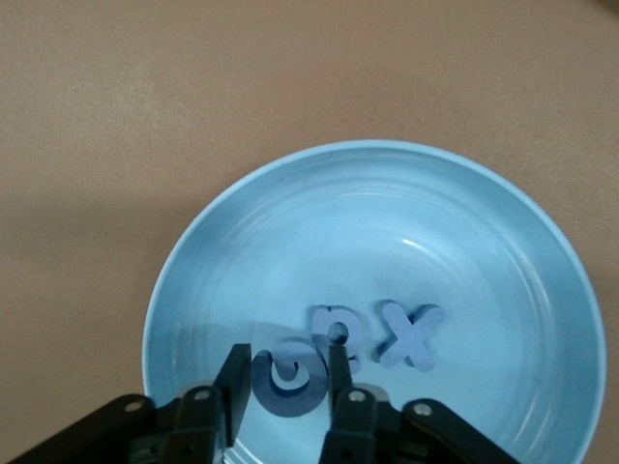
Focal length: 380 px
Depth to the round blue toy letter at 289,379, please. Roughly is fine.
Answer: Roughly 15 centimetres
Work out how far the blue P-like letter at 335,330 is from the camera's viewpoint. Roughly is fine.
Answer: Roughly 18 centimetres
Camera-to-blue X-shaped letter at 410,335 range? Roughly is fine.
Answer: Roughly 17 centimetres
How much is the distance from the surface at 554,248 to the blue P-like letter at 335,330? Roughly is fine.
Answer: Roughly 10 centimetres
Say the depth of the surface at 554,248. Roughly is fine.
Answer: Roughly 15 centimetres
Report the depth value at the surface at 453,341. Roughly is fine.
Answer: Roughly 18 centimetres
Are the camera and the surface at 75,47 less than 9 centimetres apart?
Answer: No
